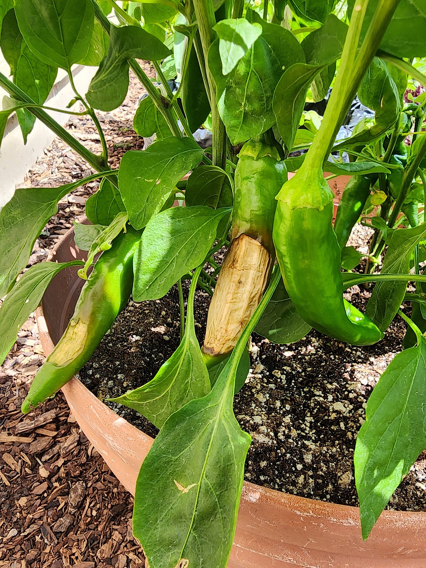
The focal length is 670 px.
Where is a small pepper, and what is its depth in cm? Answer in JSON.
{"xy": [87, 318], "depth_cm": 43.1}
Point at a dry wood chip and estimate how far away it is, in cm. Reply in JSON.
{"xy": [37, 421], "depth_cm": 62.8}
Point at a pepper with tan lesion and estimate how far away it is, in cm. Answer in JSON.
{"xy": [245, 248], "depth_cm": 37.9}
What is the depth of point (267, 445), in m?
0.498
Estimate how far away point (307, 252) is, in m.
0.349
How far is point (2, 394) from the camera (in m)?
0.645
